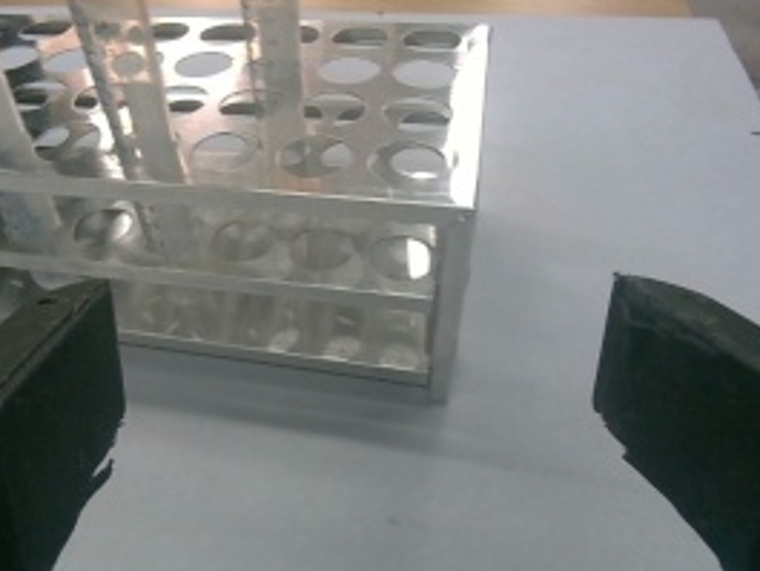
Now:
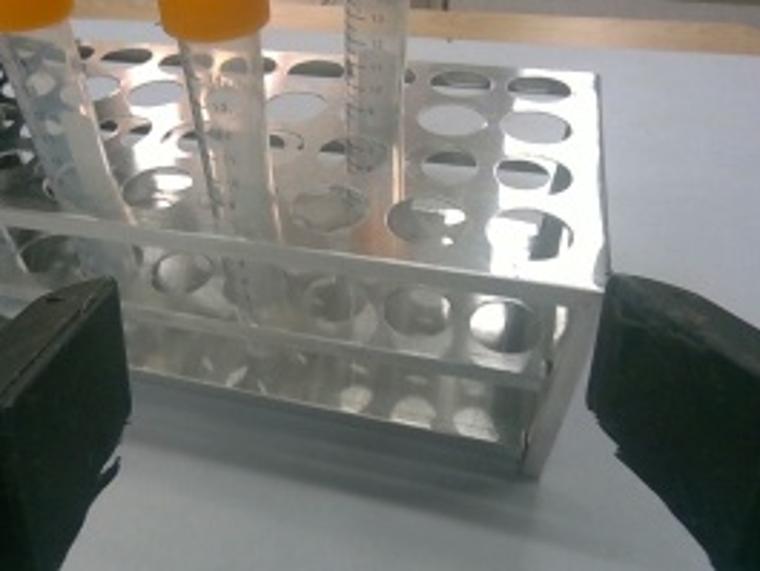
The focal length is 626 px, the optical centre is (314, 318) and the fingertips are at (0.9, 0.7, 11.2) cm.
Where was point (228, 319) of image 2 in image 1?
[148, 266]
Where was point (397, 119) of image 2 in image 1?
[297, 72]
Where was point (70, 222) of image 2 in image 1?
out of view
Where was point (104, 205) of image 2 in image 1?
[19, 159]
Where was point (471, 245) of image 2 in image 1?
[361, 176]
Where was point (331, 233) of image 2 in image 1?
[235, 174]
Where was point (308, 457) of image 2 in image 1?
[239, 397]
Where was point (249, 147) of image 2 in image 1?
[147, 96]
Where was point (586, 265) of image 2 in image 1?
[464, 187]
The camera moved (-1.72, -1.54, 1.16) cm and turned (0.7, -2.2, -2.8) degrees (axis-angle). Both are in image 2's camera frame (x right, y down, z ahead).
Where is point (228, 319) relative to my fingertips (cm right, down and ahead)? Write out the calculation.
Match in image 1: (148, 266)
Lens distortion: small
Corrected for the turn = (148, 266) rotated by (-0.7, 2.2, 2.8) degrees = (176, 267)
Disparity in x = 176 - 228 = -52 px
Pixels from centre = 176 - 314 = -138 px
Depth = (focal length * move right - pixels from centre * move ahead) / disparity = (626 * (-1.72) - (-138) * 1.16) / (-52) = (-1076.72 - (-160.08)) / (-52) = -916.64 / (-52) = 17.6 cm
Right of the camera = (x - centre x) * depth / focal length = (228 - 314) * 17.6 / 626 = -2.4 cm
Down from the camera = (y - centre y) * depth / focal length = (319 - 318) * 17.6 / 626 = 0.0 cm
From the fingertips = (right, down, depth) - fingertips = (-2.4, 0.0, 17.6) - (0.9, 0.7, 11.2) = (-3.3, -0.7, 6.4) cm
Would closing now pinch that exact spot? no
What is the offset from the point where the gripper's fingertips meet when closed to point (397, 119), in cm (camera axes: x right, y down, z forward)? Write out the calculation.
Match in image 1: (297, 72)
Lens distortion: small
Corrected for the turn = (297, 72) rotated by (-0.7, 2.2, 2.8) degrees = (333, 81)
Disparity in x = 333 - 397 = -64 px
Pixels from centre = 333 - 314 = 19 px
Depth = (focal length * move right - pixels from centre * move ahead) / disparity = (626 * (-1.72) - 19 * 1.16) / (-64) = (-1076.72 - 22.04) / (-64) = -1098.76 / (-64) = 17.2 cm
Right of the camera = (x - centre x) * depth / focal length = (397 - 314) * 17.2 / 626 = 2.3 cm
Down from the camera = (y - centre y) * depth / focal length = (119 - 318) * 17.2 / 626 = -5.5 cm
From the fingertips = (right, down, depth) - fingertips = (2.3, -5.5, 17.2) - (0.9, 0.7, 11.2) = (1.4, -6.2, 6.0) cm
Would closing now pinch that exact spot? no
